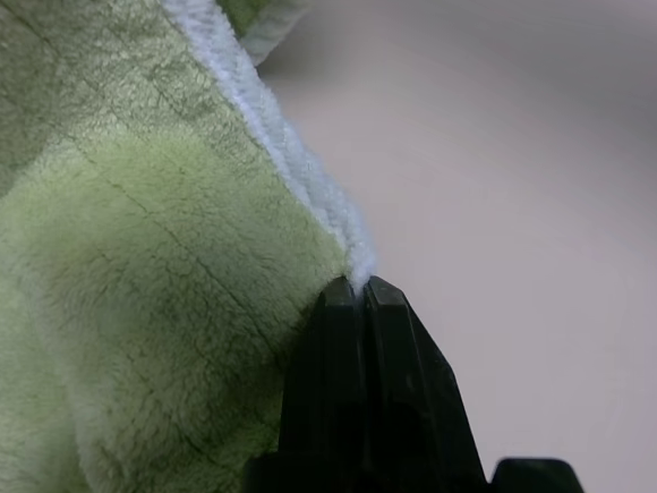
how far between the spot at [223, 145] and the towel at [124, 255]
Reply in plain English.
They're about 0.039 metres apart.
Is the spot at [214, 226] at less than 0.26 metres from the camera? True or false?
true
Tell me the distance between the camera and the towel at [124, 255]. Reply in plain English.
The depth is 0.109 metres.
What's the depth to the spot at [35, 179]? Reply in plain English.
Somewhere near 0.123 metres.
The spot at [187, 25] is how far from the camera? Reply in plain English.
0.122 metres, roughly.
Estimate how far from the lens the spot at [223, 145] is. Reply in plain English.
It's about 0.120 metres away.
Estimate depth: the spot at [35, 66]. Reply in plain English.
About 0.116 metres from the camera.
